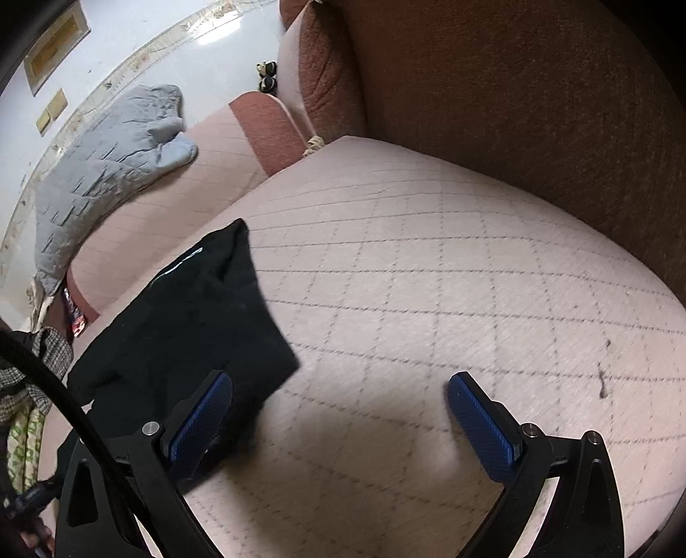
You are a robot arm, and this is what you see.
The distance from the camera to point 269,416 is 6.0 in.
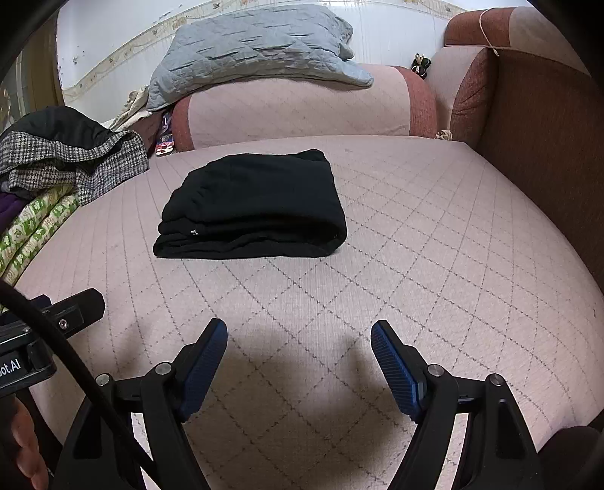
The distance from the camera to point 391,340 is 3.7 in.
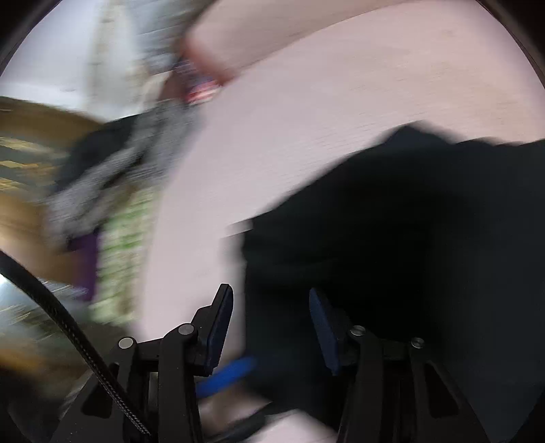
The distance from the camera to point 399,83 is 4.6 in.
